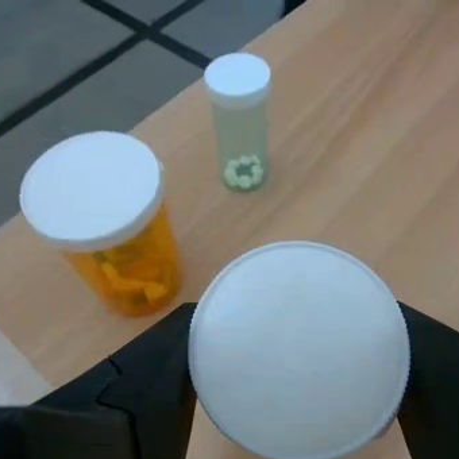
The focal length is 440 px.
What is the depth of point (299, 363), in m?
0.09
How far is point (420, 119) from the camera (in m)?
0.24
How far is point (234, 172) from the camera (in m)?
0.21
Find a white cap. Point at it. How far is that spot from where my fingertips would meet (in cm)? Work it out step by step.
Where the fingertips would meet: at (286, 323), depth ≈ 11.0 cm
White cap: at (300, 346), depth ≈ 8.6 cm
Ahead = object depth - fingertip depth = 8.6 - 11.0 = -2.4 cm
Right of the fingertips ≈ 0.1 cm
Down from the fingertips ≈ 0.0 cm
Straight-line distance = √(ahead² + right² + down²) = √((-2.4)² + 0.1² + 0.0²) = 2.4 cm
